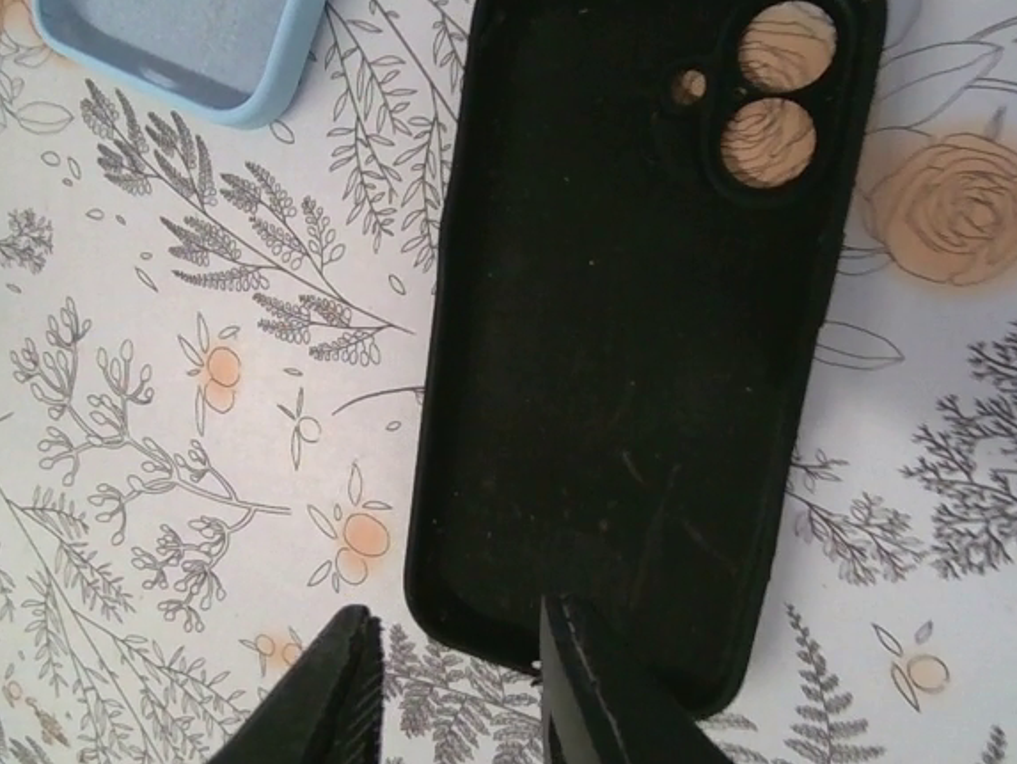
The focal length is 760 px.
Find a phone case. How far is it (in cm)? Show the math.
Location: (636, 285)
Opposite edges: (440, 260), (814, 338)
Span in the image = √((814 - 440)² + (338 - 260)²) = 382 px
Actual span ≈ 7.6 cm
Distance from the camera = focal length · actual span / span in the image = 760 · 7.6 / 382 = 15.1 cm
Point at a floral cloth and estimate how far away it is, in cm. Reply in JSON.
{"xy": [119, 285], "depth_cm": 20.7}
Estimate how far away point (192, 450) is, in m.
0.207
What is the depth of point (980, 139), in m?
0.134
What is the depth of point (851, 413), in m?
0.148
